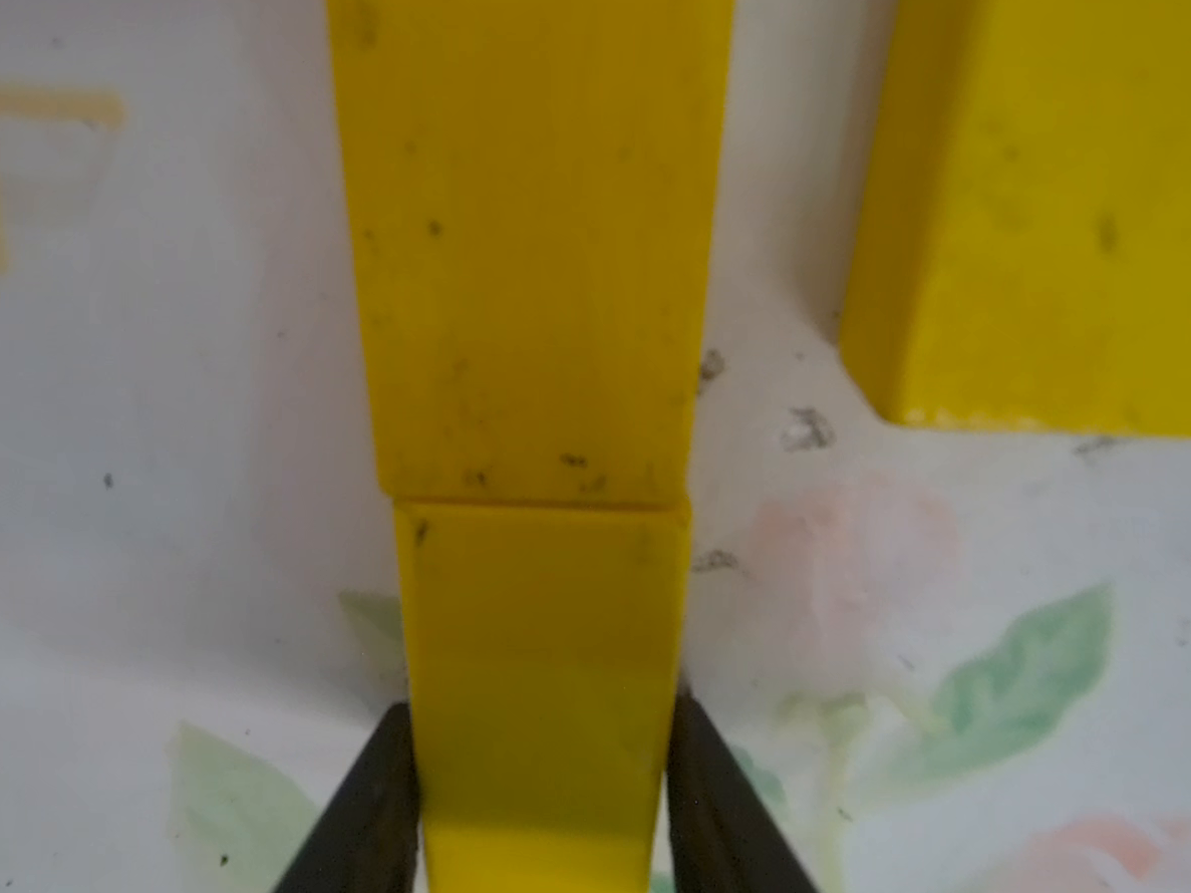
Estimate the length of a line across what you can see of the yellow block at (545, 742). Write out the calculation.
Actual size ≈ 2.9 cm
Opposite edges: (415, 742), (666, 742)
Apparent size = 666 - 415 = 251 px
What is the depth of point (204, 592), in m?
0.091
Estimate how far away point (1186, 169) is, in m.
0.050
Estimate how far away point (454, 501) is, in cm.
6.5
